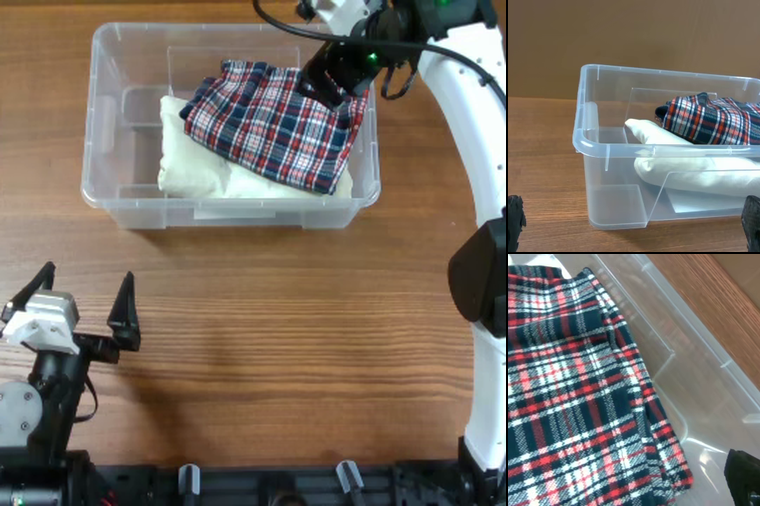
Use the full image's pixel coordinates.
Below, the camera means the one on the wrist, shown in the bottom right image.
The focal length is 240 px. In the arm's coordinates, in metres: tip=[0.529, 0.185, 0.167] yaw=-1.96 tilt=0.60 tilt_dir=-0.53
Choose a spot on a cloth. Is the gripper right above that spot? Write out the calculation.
Cloth: pixel (518, 375)
Going straight down, the gripper lands at: (608, 439)
Gap right in the picture: about -0.064 m
Gap up in the picture: about 0.045 m
Picture right, in the arm's axes = (cos(yaw), sin(yaw)) = (cos(-1.96), sin(-1.96)) = (-0.379, -0.925)
Picture up, in the arm's axes = (-sin(yaw), cos(yaw)) = (0.925, -0.379)
Move = gap right * picture right + gap up * picture up = -0.064 * (-0.379, -0.925) + 0.045 * (0.925, -0.379) = (0.066, 0.042) m
New position = tip + move = (0.529, 0.185) + (0.066, 0.042) = (0.595, 0.227) m
Length of the move = sqrt(0.066^2 + 0.042^2) = 0.078 m
Lined up (within 0.02 m)? 0.078 >= 0.02, so no
